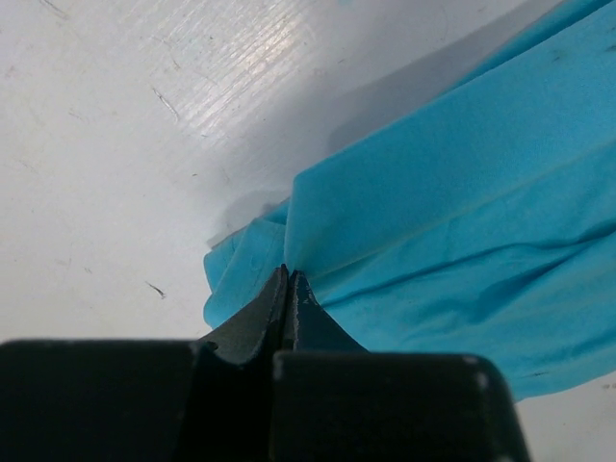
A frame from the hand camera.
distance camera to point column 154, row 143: 17.6 cm
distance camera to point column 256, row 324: 9.0 cm
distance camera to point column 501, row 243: 18.8 cm
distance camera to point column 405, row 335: 21.0 cm
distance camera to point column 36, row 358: 3.3 cm
